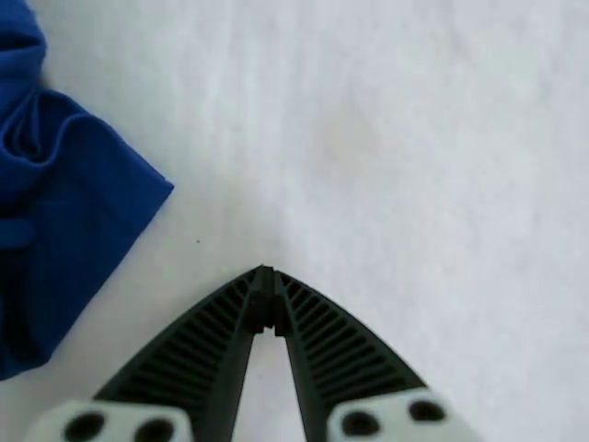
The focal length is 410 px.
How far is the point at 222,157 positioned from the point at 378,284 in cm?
6.0

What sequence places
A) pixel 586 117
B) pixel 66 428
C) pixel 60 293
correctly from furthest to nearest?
pixel 60 293
pixel 586 117
pixel 66 428

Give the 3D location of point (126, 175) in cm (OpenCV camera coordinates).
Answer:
(-4.9, -1.3, 12.1)

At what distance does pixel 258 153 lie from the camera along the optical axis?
123mm

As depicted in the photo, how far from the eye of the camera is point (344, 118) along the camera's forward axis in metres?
0.119

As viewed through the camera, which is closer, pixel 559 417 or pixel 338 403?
pixel 338 403

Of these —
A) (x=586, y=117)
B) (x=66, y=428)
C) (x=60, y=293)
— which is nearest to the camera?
(x=66, y=428)

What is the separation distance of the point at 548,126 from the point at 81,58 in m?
0.136

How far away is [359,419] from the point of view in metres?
0.072

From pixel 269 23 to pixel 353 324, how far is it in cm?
8.5

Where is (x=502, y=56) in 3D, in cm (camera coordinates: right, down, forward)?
(5.6, -4.4, 11.2)

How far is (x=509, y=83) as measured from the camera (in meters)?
0.113

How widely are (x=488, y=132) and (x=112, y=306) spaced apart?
0.412ft

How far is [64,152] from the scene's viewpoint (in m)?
0.123

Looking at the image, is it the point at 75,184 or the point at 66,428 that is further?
the point at 75,184

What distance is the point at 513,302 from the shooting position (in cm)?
12.1

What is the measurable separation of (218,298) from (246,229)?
24 millimetres

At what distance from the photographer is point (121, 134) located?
127 millimetres

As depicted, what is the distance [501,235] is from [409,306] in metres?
0.033

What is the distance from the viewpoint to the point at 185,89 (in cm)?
12.3

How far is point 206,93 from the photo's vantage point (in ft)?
0.402

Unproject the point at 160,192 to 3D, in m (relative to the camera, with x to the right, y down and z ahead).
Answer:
(-0.039, -0.008, 0.123)
